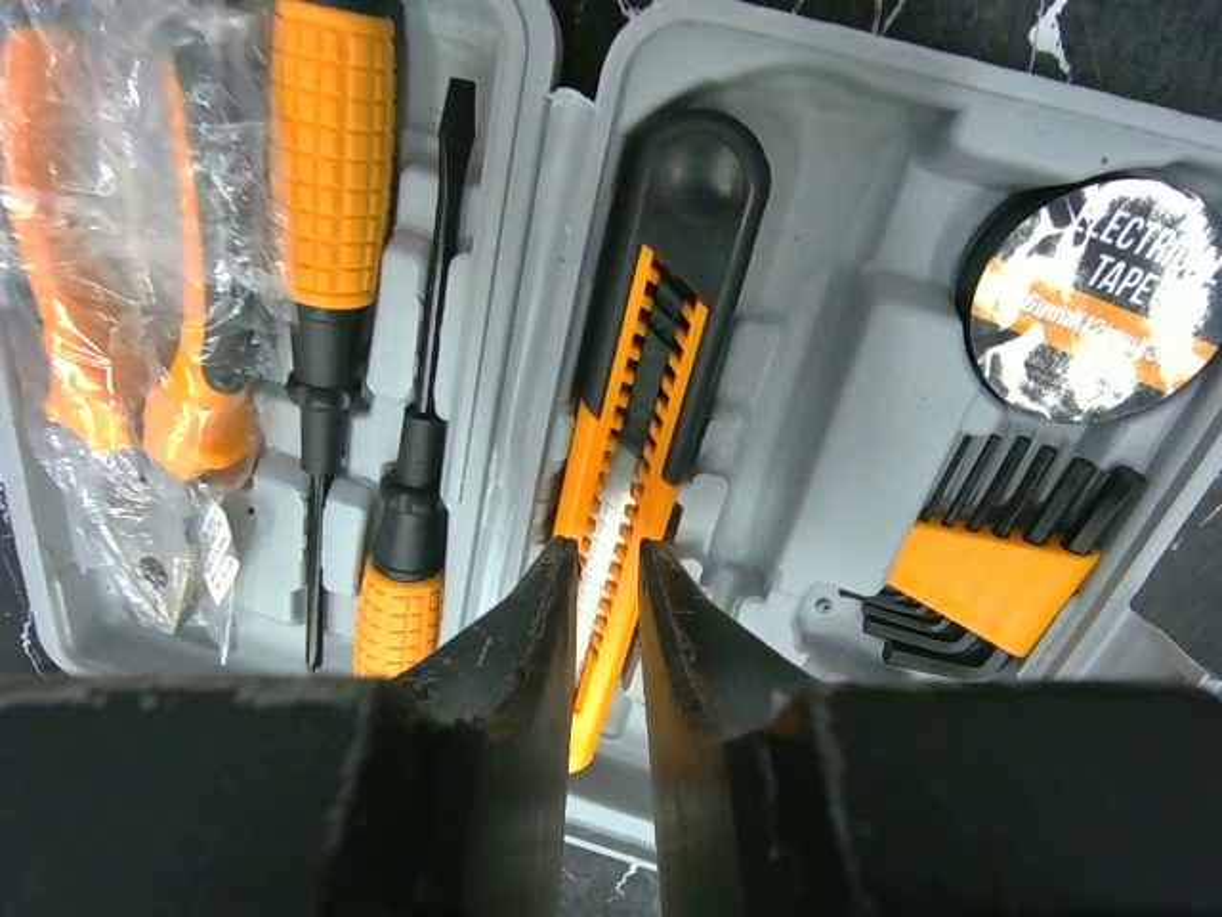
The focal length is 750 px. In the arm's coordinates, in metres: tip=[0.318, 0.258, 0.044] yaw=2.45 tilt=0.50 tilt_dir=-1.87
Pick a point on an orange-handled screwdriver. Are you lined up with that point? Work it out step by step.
Orange-handled screwdriver: pixel (405, 581)
Spot straight below the gripper: (625, 528)
Error right in the picture ≈ -0.051 m
Error up in the picture ≈ -0.018 m
Picture right, in the arm's axes = (cos(yaw), sin(yaw)) = (cos(2.45), sin(2.45)) = (-0.770, 0.638)
Picture up, in the arm's axes = (-sin(yaw), cos(yaw)) = (-0.638, -0.770)
Move = error right * picture right + error up * picture up = -0.051 * (-0.770, 0.638) + (-0.018) * (-0.638, -0.770) = (0.051, -0.019) m
Target = tip + move = (0.318, 0.258) + (0.051, -0.019) = (0.369, 0.239) m
Length of the move = sqrt(0.051^2 + (-0.019)^2) = 0.054 m
Lined up (within 0.02 m)? 0.054 >= 0.02, so no
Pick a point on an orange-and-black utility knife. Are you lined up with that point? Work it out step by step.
Orange-and-black utility knife: pixel (694, 182)
Spot straight below the gripper: (625, 528)
Error right in the picture ≈ 0.014 m
Error up in the picture ≈ 0.070 m
Picture right, in the arm's axes = (cos(yaw), sin(yaw)) = (cos(2.45), sin(2.45)) = (-0.770, 0.638)
Picture up, in the arm's axes = (-sin(yaw), cos(yaw)) = (-0.638, -0.770)
Move = error right * picture right + error up * picture up = 0.014 * (-0.770, 0.638) + 0.070 * (-0.638, -0.770) = (-0.055, -0.045) m
Target = tip + move = (0.318, 0.258) + (-0.055, -0.045) = (0.263, 0.213) m
Length of the move = sqrt((-0.055)^2 + (-0.045)^2) = 0.071 m
Lined up (within 0.02 m)? 0.071 >= 0.02, so no
